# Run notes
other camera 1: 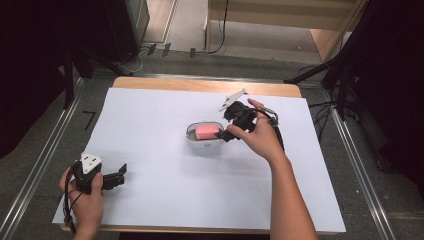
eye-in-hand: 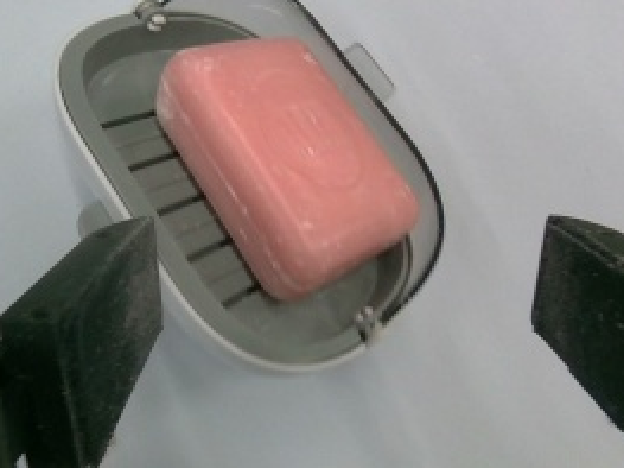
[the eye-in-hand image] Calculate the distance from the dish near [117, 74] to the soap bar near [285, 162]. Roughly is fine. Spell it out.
Seven centimetres.
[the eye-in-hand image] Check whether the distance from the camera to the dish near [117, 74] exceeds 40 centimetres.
No.
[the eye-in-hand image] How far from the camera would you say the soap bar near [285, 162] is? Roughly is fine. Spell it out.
Fourteen centimetres.
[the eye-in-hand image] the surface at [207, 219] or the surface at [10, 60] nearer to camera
The surface at [207, 219].
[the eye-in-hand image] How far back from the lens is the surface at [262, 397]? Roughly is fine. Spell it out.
Eighteen centimetres.
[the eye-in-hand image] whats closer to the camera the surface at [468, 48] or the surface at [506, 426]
The surface at [506, 426].
